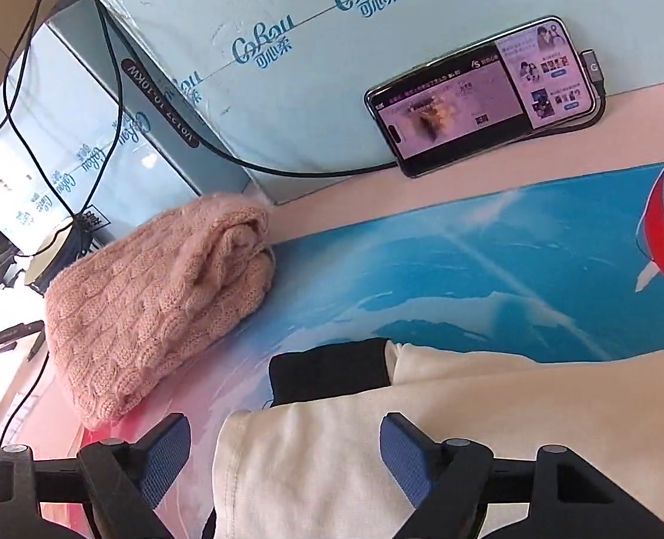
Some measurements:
The distance between the lens and the point at 395,285 is 26.6 centimeters.
The point at 333,158 is at a depth of 36.5 centimeters.
Going straight from the point at 395,285 to the point at 4,186 covers 58.0 centimeters.
Taking depth into account, the point at 197,210 and the point at 455,367 are 24.4 centimeters apart.
The point at 4,186 has a depth from the camera of 51.0 centimeters.
The z-distance from the camera to the point at 455,367 is 18.8 centimeters.
distance from the point at 352,405 to the point at 333,158 is roughly 23.2 centimeters
The distance from the camera to the point at 352,405 is 19.0 centimeters.
